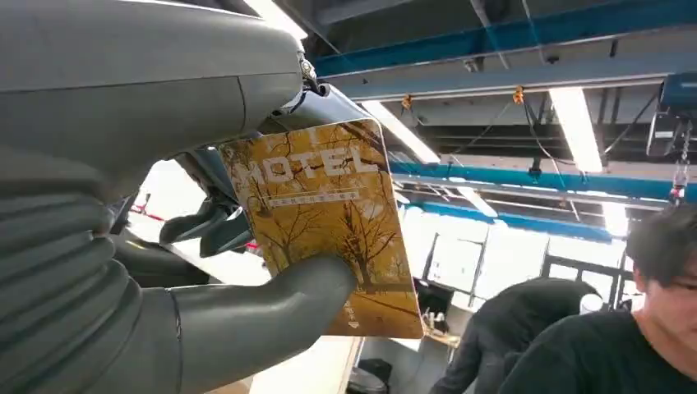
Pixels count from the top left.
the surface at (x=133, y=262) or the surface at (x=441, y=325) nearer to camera surface at (x=133, y=262)
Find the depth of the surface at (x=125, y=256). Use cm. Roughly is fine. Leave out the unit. 69
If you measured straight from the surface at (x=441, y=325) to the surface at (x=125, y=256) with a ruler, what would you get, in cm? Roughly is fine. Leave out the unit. 212
